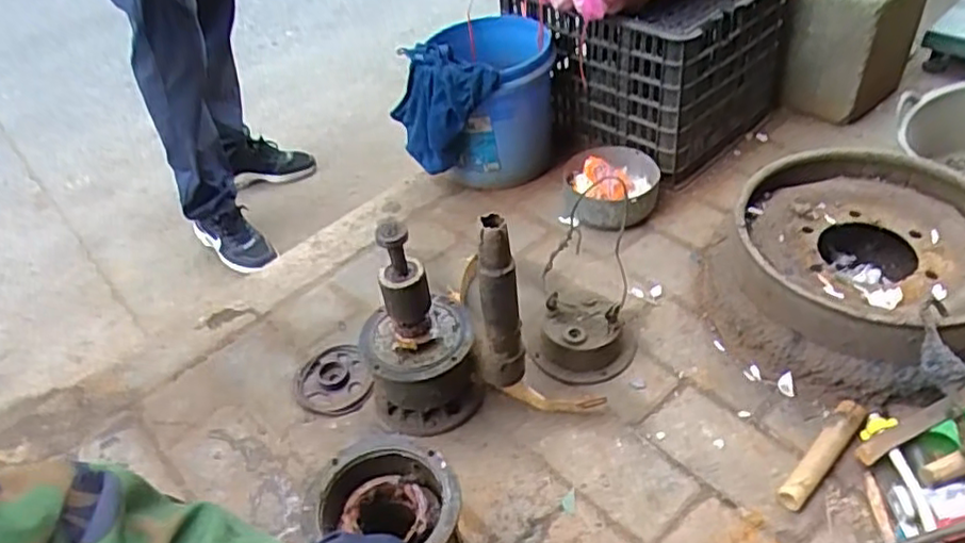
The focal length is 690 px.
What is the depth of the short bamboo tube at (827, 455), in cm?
90.8
